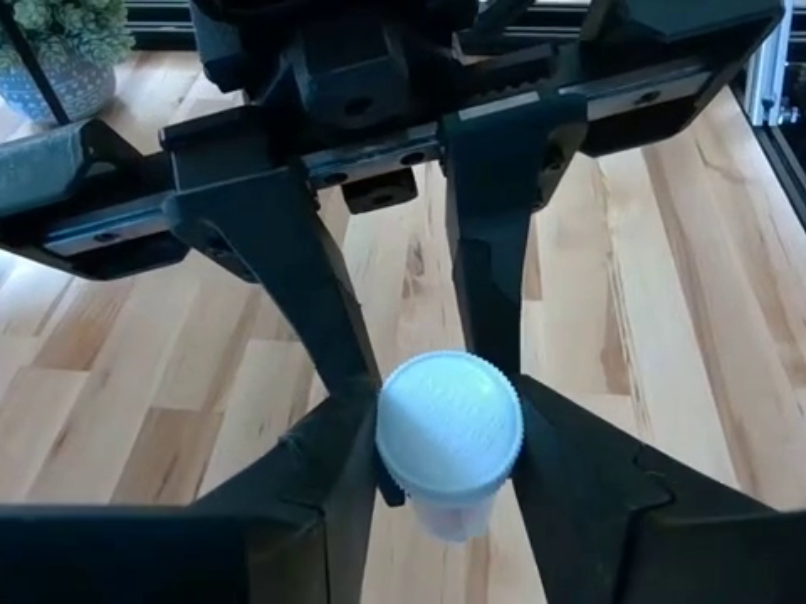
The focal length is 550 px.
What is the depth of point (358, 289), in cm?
34.9
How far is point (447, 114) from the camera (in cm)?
11.9
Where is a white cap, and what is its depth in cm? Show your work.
Pixel: (449, 426)
Edges: (450, 351), (450, 505)
Size in pixels = 505 - 351 = 154 px
Real size ≈ 2.6 cm
Distance from the camera = focal length · real size / size in pixels = 550 · 2.6 / 154 = 9.3 cm
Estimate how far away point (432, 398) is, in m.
0.095
